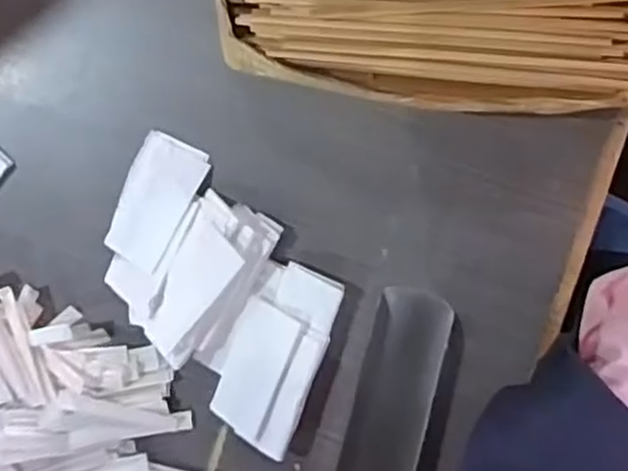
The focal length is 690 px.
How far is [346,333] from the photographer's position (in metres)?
0.524

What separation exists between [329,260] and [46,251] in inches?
8.96

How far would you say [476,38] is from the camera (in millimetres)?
418

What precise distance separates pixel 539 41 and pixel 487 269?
16.7 cm

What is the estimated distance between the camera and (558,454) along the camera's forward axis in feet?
1.030

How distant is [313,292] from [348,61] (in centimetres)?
17.0

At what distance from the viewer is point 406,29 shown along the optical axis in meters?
0.423

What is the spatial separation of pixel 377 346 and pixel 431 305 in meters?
0.050

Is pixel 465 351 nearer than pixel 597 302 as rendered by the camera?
No

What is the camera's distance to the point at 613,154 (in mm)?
457

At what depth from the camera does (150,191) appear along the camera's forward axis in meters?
0.532

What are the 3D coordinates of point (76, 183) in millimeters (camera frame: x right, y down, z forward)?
(-185, -44, 556)

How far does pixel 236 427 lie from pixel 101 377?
0.109 m

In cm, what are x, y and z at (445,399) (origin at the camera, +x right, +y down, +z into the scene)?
(9.6, 11.3, 51.1)

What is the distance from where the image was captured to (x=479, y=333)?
49.9cm

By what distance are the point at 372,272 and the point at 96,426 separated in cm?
24.2

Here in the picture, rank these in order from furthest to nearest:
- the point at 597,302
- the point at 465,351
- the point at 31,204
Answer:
1. the point at 31,204
2. the point at 465,351
3. the point at 597,302

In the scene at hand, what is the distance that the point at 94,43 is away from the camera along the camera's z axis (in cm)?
54.9

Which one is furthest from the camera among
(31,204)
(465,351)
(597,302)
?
(31,204)

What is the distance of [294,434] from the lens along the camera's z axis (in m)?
0.533

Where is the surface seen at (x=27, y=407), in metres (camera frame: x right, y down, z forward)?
(-0.215, 0.125, 0.570)
